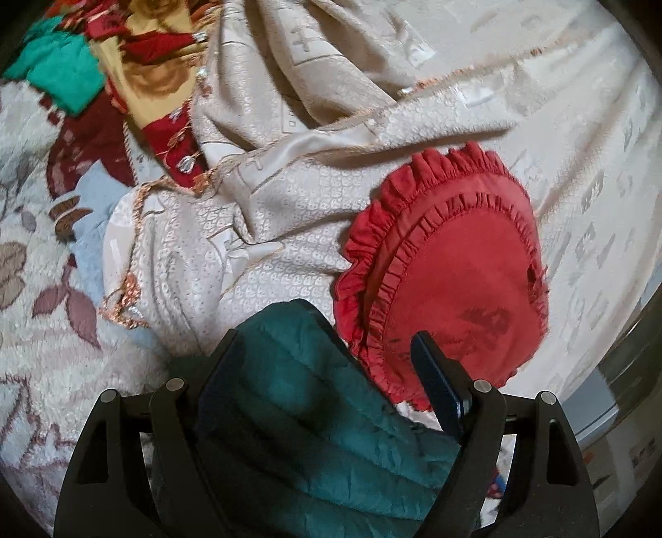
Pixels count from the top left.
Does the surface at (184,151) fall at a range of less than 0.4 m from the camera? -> Yes.
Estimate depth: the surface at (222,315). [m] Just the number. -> 0.242
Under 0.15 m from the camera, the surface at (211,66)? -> No.
